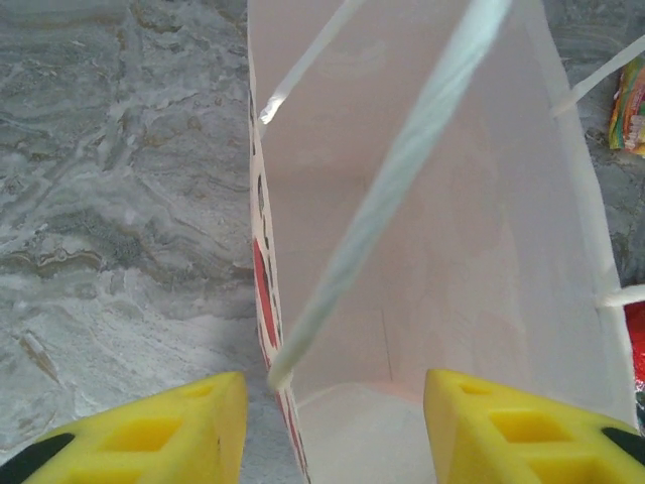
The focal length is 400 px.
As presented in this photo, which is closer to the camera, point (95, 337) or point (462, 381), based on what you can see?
point (462, 381)

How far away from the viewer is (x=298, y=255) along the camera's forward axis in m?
0.385

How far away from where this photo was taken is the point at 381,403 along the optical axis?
372mm

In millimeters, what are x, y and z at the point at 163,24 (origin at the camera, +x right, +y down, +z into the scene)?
(-170, -226, 406)

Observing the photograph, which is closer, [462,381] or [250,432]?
[462,381]

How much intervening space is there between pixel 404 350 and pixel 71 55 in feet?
1.410

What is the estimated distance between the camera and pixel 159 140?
15.05 inches

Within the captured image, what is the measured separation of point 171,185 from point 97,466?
0.350 meters

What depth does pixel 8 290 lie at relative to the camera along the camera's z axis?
0.335m

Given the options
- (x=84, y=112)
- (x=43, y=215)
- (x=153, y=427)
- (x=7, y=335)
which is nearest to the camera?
(x=153, y=427)

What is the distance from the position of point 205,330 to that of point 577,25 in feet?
1.910

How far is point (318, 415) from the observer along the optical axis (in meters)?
0.361

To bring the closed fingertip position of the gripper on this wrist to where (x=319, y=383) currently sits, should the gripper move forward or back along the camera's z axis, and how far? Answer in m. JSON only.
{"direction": "forward", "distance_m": 0.273}

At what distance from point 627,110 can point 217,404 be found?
57.3 centimetres

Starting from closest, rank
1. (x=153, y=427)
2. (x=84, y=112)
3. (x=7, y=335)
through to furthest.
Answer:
(x=153, y=427) → (x=7, y=335) → (x=84, y=112)

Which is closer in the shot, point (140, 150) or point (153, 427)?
point (153, 427)

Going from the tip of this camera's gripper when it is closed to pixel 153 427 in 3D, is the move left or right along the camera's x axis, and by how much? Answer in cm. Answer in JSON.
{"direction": "left", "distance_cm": 3.3}

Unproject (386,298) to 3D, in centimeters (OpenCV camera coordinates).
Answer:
(5.8, 5.5, 38.8)

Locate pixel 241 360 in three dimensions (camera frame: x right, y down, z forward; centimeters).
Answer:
(-7.8, 10.7, 35.9)

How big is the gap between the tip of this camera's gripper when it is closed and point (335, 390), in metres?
0.293

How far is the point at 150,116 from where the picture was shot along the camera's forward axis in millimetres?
385

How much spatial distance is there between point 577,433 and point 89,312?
37.7cm

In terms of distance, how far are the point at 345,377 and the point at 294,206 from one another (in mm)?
171

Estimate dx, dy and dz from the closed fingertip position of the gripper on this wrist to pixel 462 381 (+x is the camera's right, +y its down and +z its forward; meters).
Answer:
(0.026, -0.006, -0.012)

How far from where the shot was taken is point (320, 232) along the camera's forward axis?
1.290 ft

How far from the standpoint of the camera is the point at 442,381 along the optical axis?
8.0cm

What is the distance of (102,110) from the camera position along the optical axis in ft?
1.239
